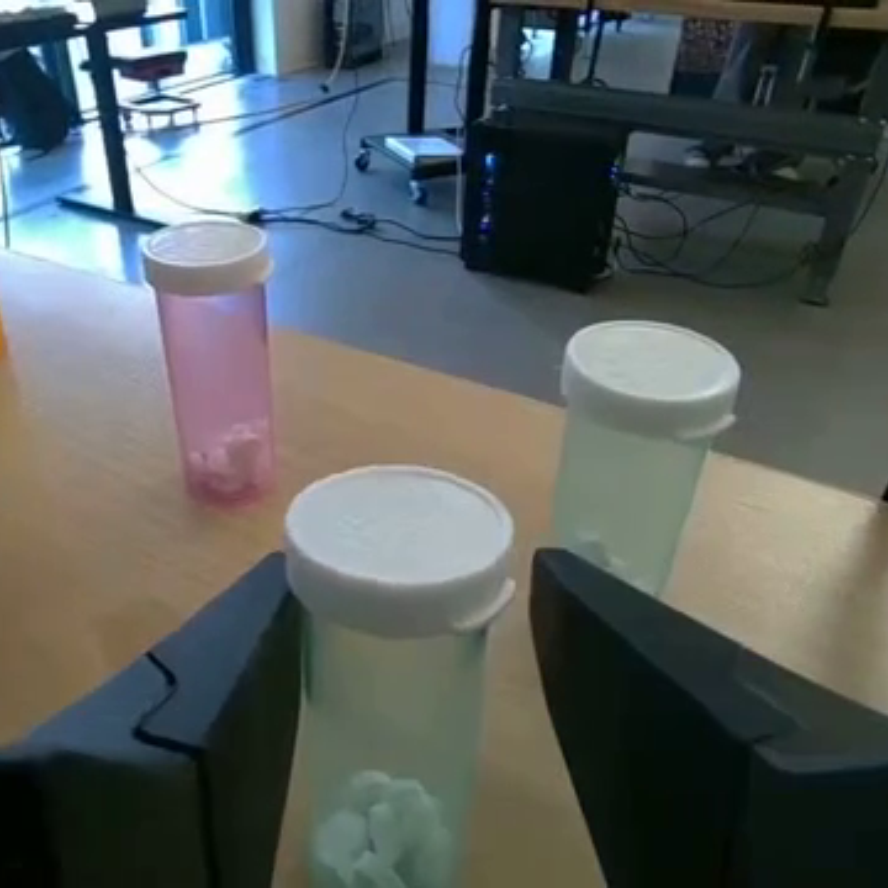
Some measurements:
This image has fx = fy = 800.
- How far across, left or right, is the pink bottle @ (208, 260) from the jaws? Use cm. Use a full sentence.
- Lining my fingers up with the pink bottle @ (208, 260) takes a sideways move of 4.0 centimeters left.
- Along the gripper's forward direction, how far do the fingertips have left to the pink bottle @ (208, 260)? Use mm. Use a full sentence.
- The axial distance from the jaws to the pink bottle @ (208, 260) is 68 millimeters.
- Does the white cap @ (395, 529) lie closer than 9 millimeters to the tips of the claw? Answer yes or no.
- No
